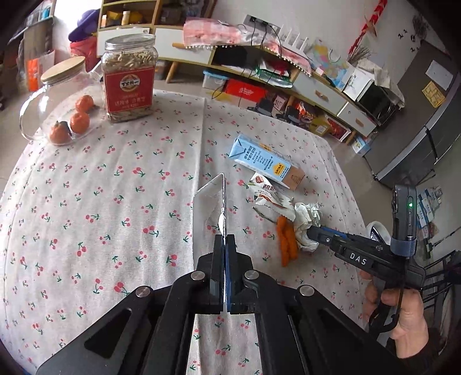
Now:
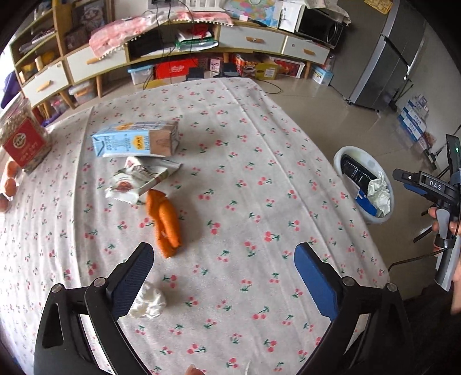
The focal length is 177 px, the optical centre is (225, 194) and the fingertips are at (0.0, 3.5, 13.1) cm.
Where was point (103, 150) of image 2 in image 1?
[239, 156]
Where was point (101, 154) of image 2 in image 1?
[235, 157]
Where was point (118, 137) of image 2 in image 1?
[264, 155]
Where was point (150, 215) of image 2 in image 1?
[279, 233]
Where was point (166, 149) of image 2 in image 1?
[294, 185]
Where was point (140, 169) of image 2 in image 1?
[272, 190]
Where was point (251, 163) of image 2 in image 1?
[330, 215]
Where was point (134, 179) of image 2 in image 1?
[272, 197]
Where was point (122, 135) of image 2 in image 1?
[268, 155]
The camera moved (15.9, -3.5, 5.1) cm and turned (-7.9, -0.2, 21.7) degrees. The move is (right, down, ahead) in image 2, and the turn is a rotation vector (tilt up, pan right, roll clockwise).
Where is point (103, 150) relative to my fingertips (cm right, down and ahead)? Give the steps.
Match in image 1: (239, 156)
Lens distortion: too large to triangulate
Depth by eye ≈ 19.3 cm
Right of the camera ≈ -16.4 cm
Down from the camera ≈ -6.0 cm
From the fingertips = (right, down, depth) − fingertips = (-16.4, -6.0, 19.3) − (0.0, 3.5, 13.1) = (-16.4, -9.5, 6.2) cm
Between the fingers? no
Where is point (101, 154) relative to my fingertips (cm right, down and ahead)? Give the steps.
Match in image 1: (235, 157)
Lens distortion: too large to triangulate
Depth by eye ≈ 19.6 cm
Right of the camera ≈ -17.1 cm
Down from the camera ≈ -5.6 cm
From the fingertips = (right, down, depth) − fingertips = (-17.1, -5.6, 19.6) − (0.0, 3.5, 13.1) = (-17.1, -9.1, 6.5) cm
Between the fingers? no
